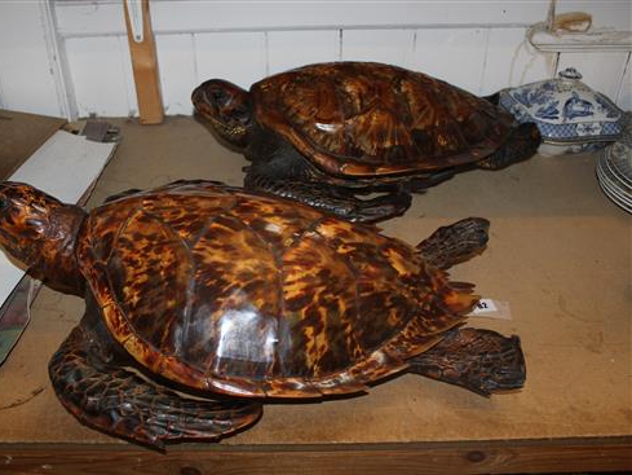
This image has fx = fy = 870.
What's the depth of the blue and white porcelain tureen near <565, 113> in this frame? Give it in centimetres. Around 172 centimetres.
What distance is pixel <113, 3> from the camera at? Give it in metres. 1.83 metres from the camera.
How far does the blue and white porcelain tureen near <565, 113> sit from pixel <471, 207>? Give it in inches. Straight line: 12 inches.
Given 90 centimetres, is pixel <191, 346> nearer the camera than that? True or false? False.
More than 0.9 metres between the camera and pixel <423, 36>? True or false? True.
